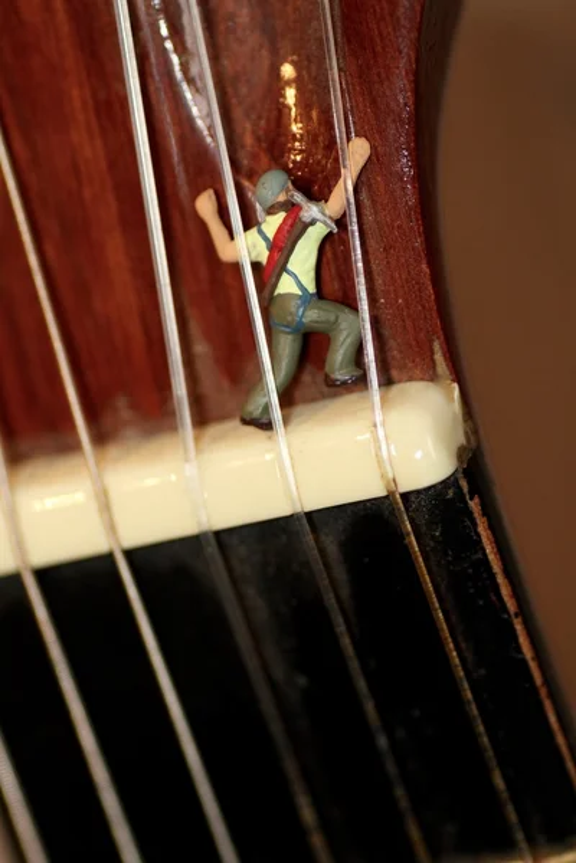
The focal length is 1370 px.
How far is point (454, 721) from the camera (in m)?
0.121
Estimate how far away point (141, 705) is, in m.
0.124
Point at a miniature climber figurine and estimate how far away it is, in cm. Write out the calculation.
Location: (294, 276)
Opposite edges: (271, 426), (282, 173)
Apparent span = √((282 − 271)² + (426 − 173)²) = 253 px
Actual span ≈ 2.1 cm
Depth = focal length × actual span ÷ apparent span = 1370 × 2.1 ÷ 253 = 11.4 cm
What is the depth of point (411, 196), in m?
0.112
